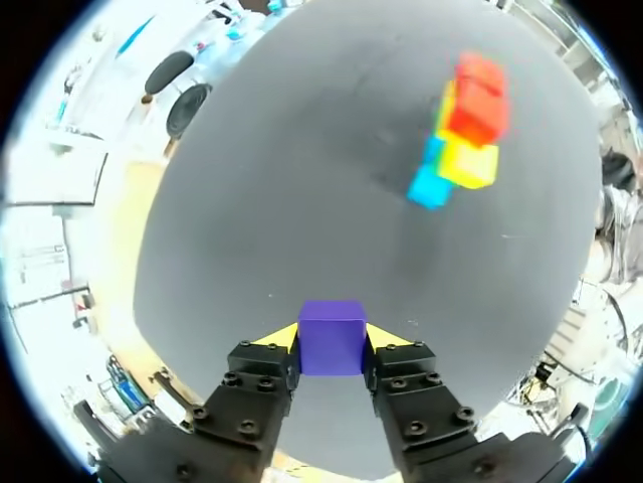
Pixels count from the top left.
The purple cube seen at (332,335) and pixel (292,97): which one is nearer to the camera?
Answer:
The purple cube seen at (332,335)
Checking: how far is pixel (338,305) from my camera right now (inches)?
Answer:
4.4 inches
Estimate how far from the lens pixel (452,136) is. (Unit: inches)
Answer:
4.4 inches
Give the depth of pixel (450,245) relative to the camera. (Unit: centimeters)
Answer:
19.8 centimeters
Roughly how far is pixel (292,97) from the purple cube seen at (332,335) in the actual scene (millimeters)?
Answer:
259 millimeters
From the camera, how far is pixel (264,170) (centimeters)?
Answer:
22.4 centimeters
